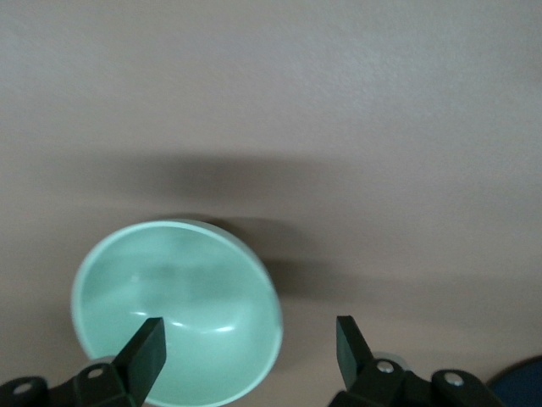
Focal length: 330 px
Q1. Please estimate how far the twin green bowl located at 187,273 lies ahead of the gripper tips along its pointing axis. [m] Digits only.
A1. 0.086

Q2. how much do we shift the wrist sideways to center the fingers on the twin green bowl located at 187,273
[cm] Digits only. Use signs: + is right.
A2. -5.3

